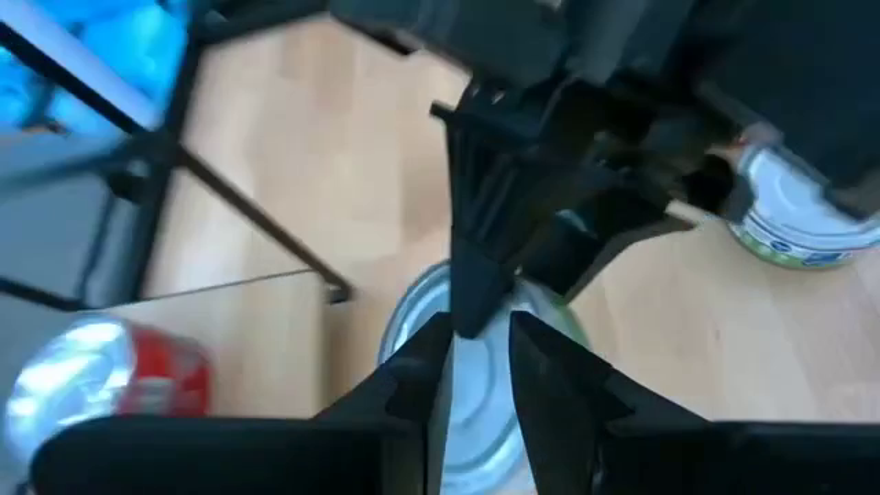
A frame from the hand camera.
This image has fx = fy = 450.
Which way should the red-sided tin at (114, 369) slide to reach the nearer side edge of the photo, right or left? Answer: Left
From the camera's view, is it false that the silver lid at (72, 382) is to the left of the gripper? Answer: No
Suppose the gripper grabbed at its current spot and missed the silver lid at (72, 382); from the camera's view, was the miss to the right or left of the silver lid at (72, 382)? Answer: Right
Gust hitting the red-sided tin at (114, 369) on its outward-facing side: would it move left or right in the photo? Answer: Right
